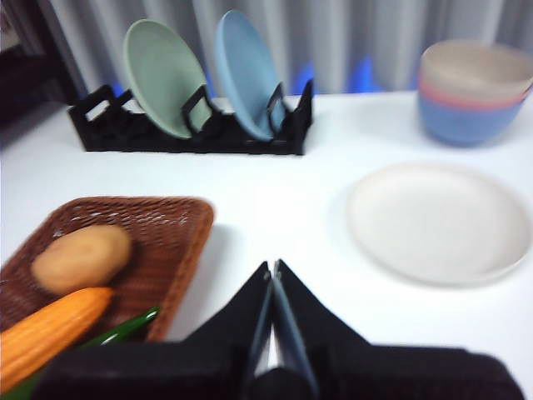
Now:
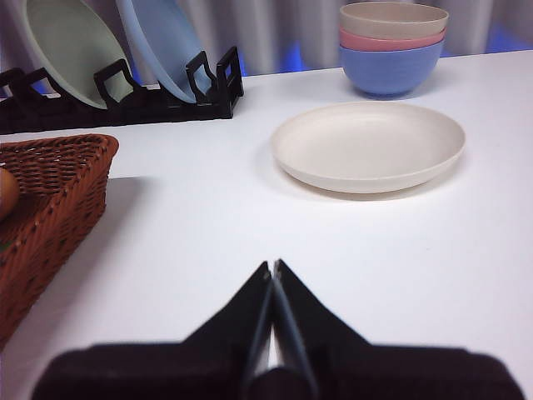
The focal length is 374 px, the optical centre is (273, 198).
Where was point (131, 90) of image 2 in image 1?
[209, 115]
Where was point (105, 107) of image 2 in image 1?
[188, 135]
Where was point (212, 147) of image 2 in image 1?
[287, 193]
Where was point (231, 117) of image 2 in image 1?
[303, 154]
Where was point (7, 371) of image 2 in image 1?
out of view
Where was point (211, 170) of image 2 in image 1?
[287, 223]
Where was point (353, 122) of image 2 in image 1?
[424, 181]
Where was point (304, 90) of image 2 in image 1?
[374, 122]
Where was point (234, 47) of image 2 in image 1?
[310, 81]
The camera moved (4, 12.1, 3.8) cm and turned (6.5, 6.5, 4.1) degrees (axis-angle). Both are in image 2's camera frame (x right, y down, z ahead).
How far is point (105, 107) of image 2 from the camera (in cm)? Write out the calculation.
Same point in image 1: (188, 135)
Lens distortion: small
With the camera's turn undone = (188, 135) rotated by (-6.5, -6.5, -4.1) degrees = (140, 185)
Shift in y = 185 - 107 = 78 px
Pixels from centre = 185 - 198 = -13 px
Depth = (focal length · move down - pixels from centre · move ahead) / shift = (374 · 12.1 - (-13) · 3.8) / 78 = (4525.4 - (-49.4)) / 78 = 4574.8 / 78 = 58.7 cm
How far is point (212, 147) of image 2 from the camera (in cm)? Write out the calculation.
Same point in image 1: (287, 193)
Lens distortion: small
With the camera's turn undone = (287, 193) rotated by (-6.5, -6.5, -4.1) degrees = (246, 236)
Shift in y = 236 - 147 = 89 px
Pixels from centre = 236 - 198 = 38 px
Depth = (focal length · move down - pixels from centre · move ahead) / shift = (374 · 12.1 - 38 · 3.8) / 89 = (4525.4 - 144.4) / 89 = 4381 / 89 = 49.2 cm
